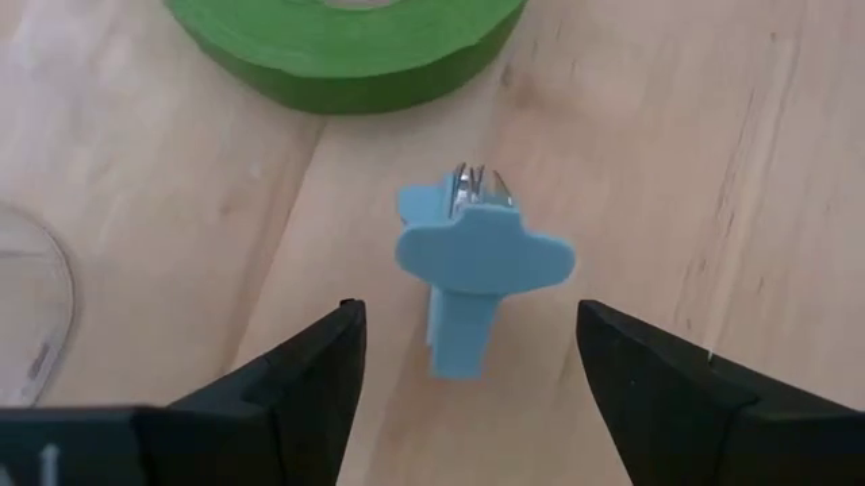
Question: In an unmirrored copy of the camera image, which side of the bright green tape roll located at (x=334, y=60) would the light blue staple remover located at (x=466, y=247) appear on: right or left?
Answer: Right

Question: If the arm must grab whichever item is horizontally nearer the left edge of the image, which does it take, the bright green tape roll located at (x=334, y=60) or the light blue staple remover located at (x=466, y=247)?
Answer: The bright green tape roll

